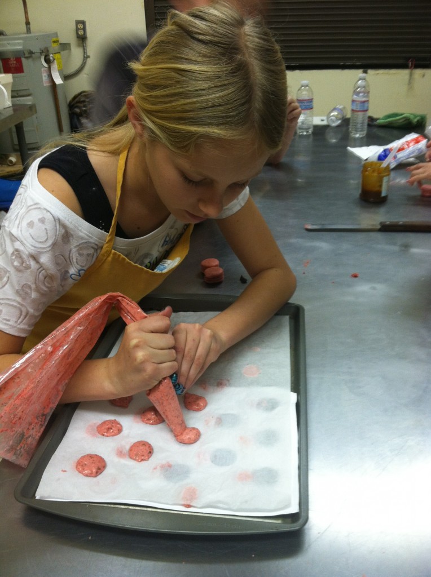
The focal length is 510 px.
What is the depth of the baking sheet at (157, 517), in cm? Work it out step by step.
Edge pixels: (14, 490), (308, 490)
Real size ~ 35.8 cm
Size in pixels = 308 - 14 = 294 px
Depth = focal length * real size / size in pixels = 510 * 35.8 / 294 = 62.1 cm
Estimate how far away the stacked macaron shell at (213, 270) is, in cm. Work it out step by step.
Edge pixels: (212, 258), (212, 285)
Real size ~ 6.2 cm
Size in pixels = 285 - 258 = 27 px
Depth = focal length * real size / size in pixels = 510 * 6.2 / 27 = 117.1 cm
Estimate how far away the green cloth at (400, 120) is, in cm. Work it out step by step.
Edge pixels: (375, 120), (426, 122)
Real size ~ 22.3 cm
Size in pixels = sqrt((426 - 375)**2 + (122 - 120)**2) = 51 px
Depth = focal length * real size / size in pixels = 510 * 22.3 / 51 = 223.0 cm
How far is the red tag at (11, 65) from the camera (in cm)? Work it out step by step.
Edge pixels: (2, 65), (23, 65)
Real size ~ 13.6 cm
Size in pixels = 23 - 2 = 21 px
Depth = focal length * real size / size in pixels = 510 * 13.6 / 21 = 330.3 cm
